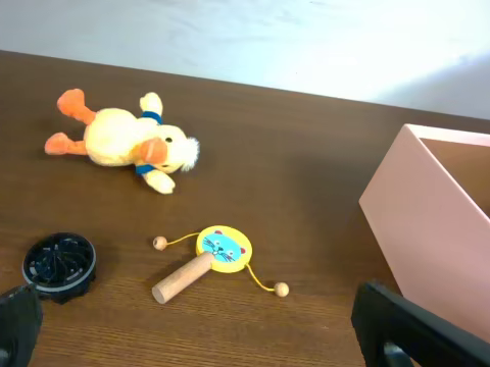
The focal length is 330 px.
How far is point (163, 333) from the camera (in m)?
0.23
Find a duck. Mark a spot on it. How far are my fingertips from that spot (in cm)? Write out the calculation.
Where the fingertips would meet: at (195, 301), depth ≈ 9.5 cm
Duck: at (127, 141), depth ≈ 33.7 cm
Forward = object depth − fingertip depth = 33.7 − 9.5 = 24.2 cm
Right of the fingertips ≈ -7.2 cm
Down from the fingertips ≈ -7.7 cm
Distance = √(forward² + right² + down²) = √(24.2² + (-7.2)² + (-7.7)²) = 26.4 cm
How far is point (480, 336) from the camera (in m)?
0.20
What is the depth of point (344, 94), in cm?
60.1
